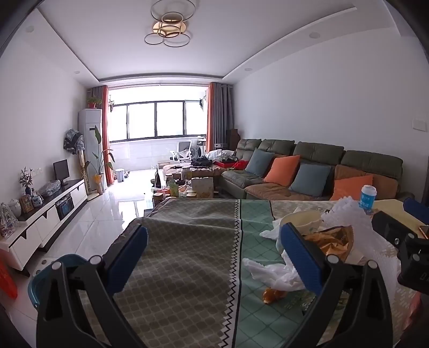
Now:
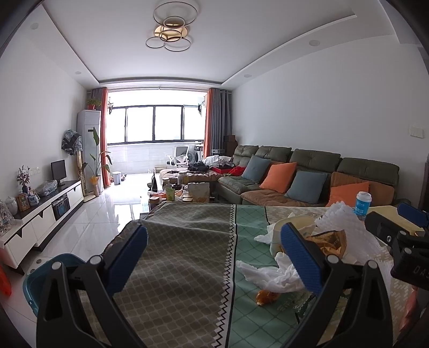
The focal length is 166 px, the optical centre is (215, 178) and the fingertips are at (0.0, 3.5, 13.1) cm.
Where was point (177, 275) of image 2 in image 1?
[182, 274]
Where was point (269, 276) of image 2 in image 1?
[277, 273]
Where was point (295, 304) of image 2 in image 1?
[303, 302]
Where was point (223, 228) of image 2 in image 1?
[228, 224]
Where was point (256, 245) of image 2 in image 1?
[262, 240]
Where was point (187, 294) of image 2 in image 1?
[192, 293]
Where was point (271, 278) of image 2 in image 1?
[278, 276]
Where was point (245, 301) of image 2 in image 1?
[252, 299]
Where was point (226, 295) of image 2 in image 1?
[232, 294]
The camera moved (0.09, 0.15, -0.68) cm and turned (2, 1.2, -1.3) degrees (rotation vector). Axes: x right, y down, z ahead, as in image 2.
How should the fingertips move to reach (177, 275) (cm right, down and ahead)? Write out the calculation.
Same point in image 1: (182, 274)
Lens distortion: too large to triangulate
Estimated depth ≈ 20.3 cm
Right of the camera ≈ -5.4 cm
Down from the camera ≈ 14.0 cm
Offset = (right, down, depth) - fingertips = (-5.4, 14.0, 20.3) - (0.0, 3.5, 13.1) = (-5.4, 10.5, 7.2) cm
Between the fingers? no
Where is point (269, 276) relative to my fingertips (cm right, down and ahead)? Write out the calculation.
Same point in image 1: (277, 273)
Lens distortion: too large to triangulate
Estimated depth ≈ 15.4 cm
Right of the camera ≈ 6.1 cm
Down from the camera ≈ 11.0 cm
Offset = (right, down, depth) - fingertips = (6.1, 11.0, 15.4) - (0.0, 3.5, 13.1) = (6.1, 7.5, 2.3) cm
Between the fingers? no
